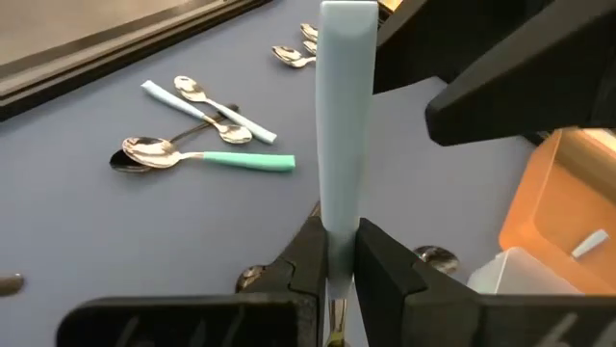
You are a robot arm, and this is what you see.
Compute the norm of the vector from the light-blue handle at pixel (346,126) to the teal-handled spoon at pixel (207,156). I need it in mm. No need to be exact.
Answer: 313 millimeters
camera to point (586,77) distance pls
I need it in mm. No need to be exact.
Answer: 63 millimeters
The light-blue handle at pixel (346,126): more than 52 millimeters from the lens or not? Answer yes or no.
Answer: yes
